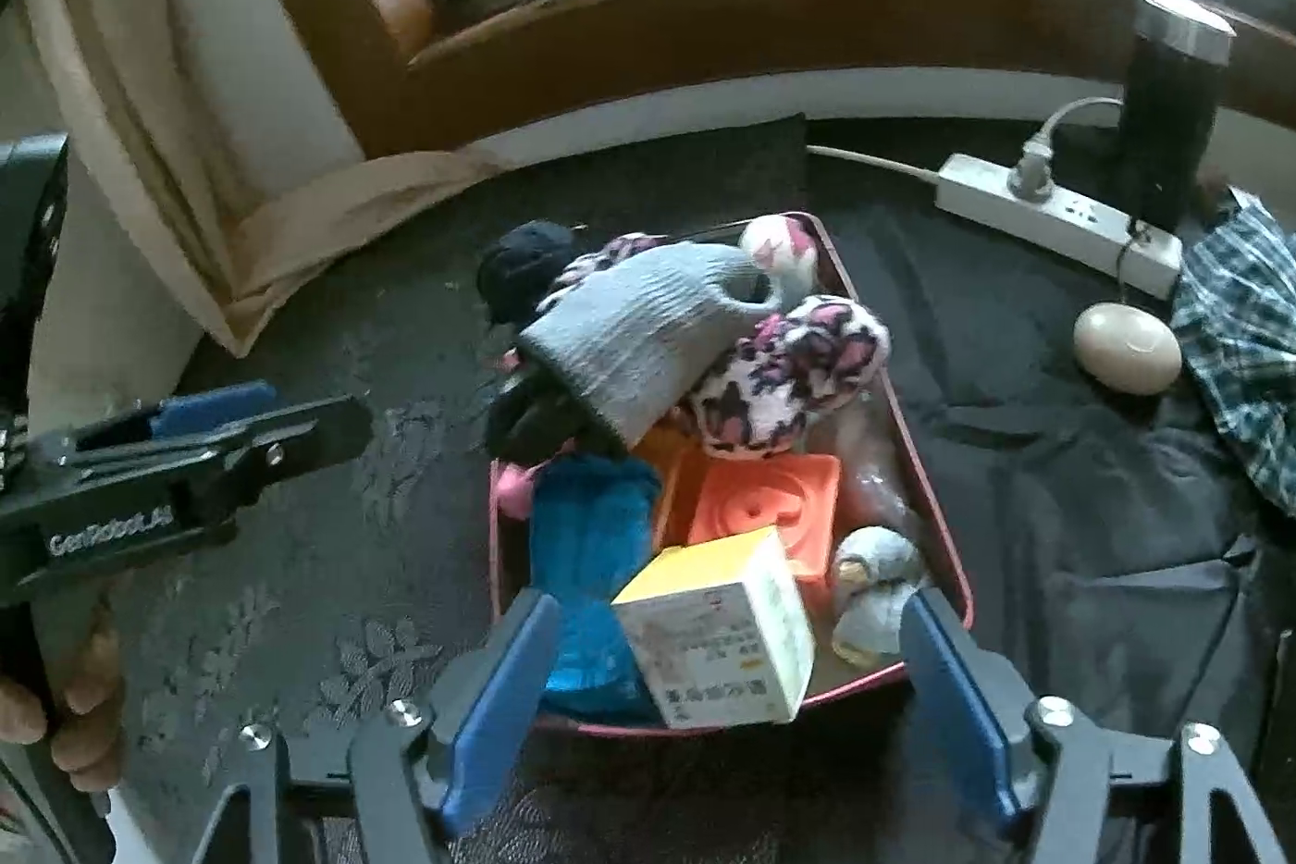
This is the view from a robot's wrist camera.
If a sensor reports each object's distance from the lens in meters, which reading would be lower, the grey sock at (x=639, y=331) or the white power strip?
The grey sock.
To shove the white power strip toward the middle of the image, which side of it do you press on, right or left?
Right.
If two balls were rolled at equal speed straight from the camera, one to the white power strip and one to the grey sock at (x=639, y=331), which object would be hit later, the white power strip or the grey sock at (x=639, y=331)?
The white power strip.
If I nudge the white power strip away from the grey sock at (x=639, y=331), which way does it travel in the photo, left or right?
Right.
